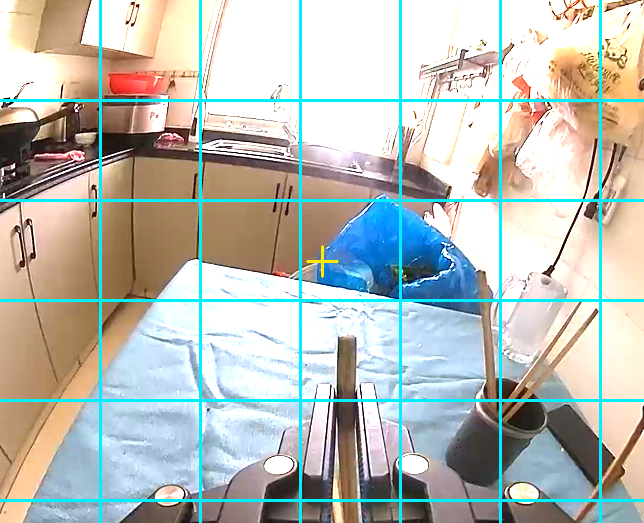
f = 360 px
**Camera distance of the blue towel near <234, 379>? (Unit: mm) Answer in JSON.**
{"result_mm": 396}

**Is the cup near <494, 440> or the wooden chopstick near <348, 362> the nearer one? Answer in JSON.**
{"result": "wooden chopstick"}

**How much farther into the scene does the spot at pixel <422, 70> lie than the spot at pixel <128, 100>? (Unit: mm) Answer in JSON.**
{"result_mm": 433}

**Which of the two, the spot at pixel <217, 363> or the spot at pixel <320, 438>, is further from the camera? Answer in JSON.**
{"result": "spot at pixel <217, 363>"}

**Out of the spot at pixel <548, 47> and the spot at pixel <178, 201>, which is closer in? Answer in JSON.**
{"result": "spot at pixel <548, 47>"}

